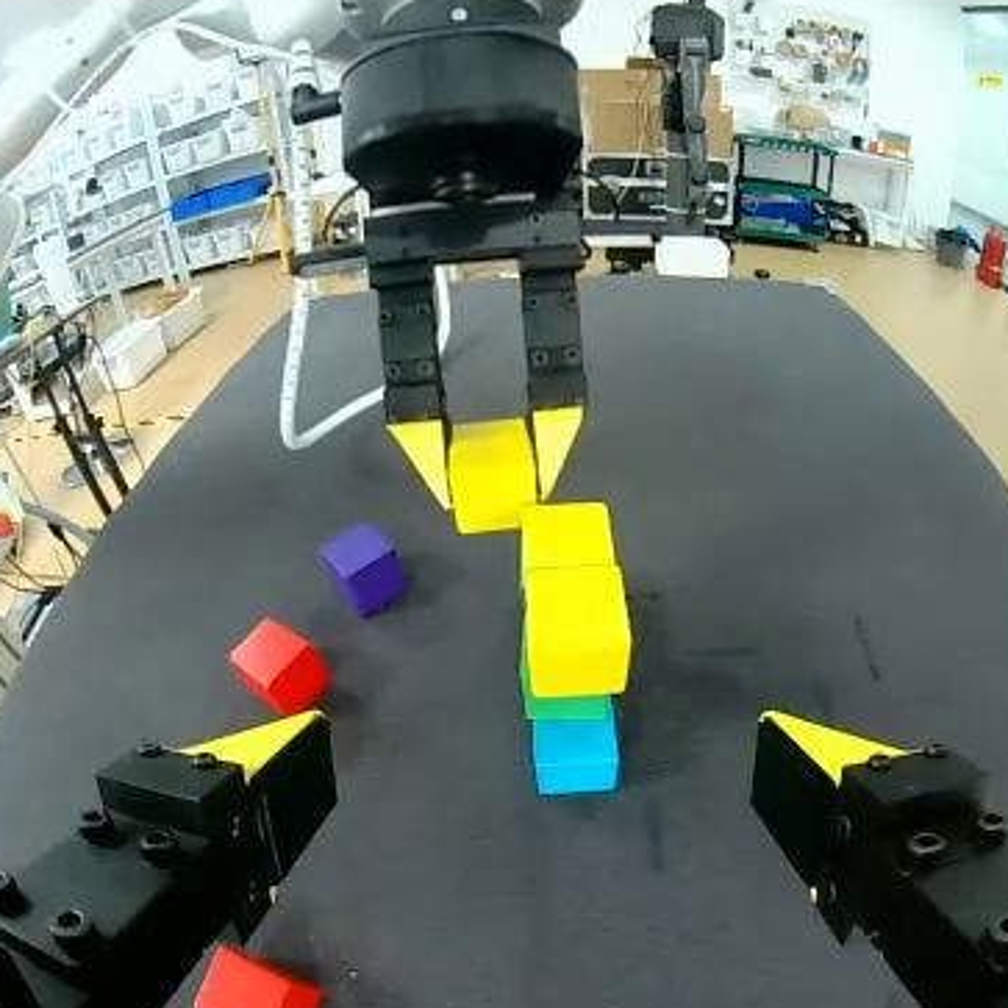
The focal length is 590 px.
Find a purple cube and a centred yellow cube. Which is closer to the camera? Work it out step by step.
Purple cube: at (365, 562), depth ≈ 27.4 cm
Centred yellow cube: at (581, 640), depth ≈ 16.7 cm
Depths: 16.7 < 27.4
Closer to the camera: centred yellow cube
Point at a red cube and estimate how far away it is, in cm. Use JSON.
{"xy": [279, 662], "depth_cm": 22.9}
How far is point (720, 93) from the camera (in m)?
2.867
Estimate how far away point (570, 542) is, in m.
0.195
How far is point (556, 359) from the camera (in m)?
0.209
